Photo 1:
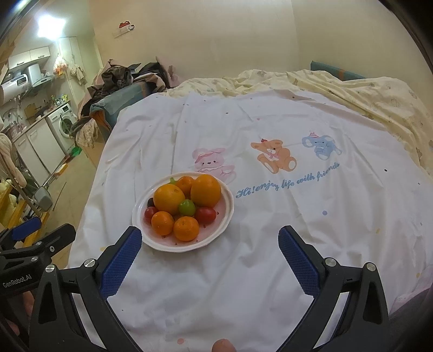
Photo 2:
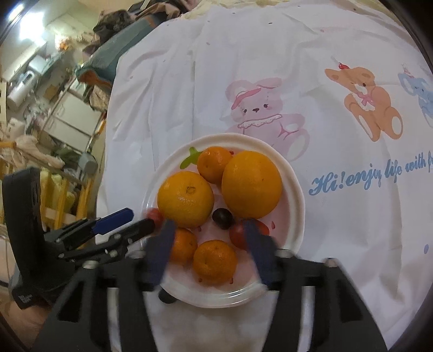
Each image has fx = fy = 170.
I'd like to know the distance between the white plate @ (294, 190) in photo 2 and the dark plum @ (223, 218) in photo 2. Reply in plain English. Estimated: 3.0 inches.
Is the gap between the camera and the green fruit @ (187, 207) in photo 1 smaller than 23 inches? Yes.
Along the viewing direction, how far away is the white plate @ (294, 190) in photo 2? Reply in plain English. The white plate @ (294, 190) in photo 2 sits about 5.6 inches away.
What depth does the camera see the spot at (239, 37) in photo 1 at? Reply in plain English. 45.5 inches from the camera.
